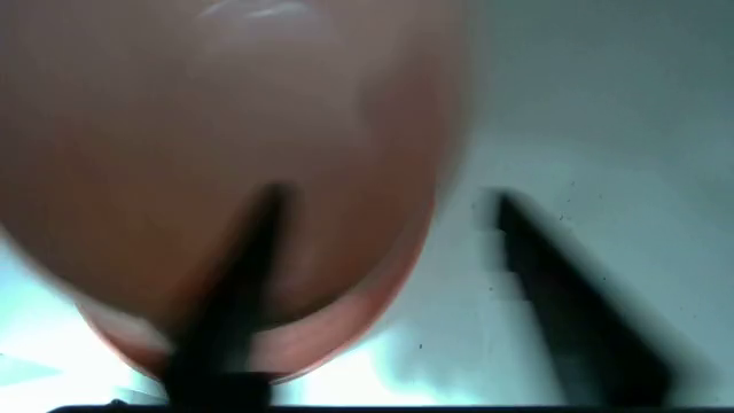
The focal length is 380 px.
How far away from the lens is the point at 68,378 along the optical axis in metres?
0.155

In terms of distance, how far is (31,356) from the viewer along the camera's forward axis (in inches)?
6.23

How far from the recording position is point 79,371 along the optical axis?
0.154 metres

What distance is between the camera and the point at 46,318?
0.526 feet

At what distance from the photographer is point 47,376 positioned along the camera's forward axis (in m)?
0.156

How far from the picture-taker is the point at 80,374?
15.4 centimetres

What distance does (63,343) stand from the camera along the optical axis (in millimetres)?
157
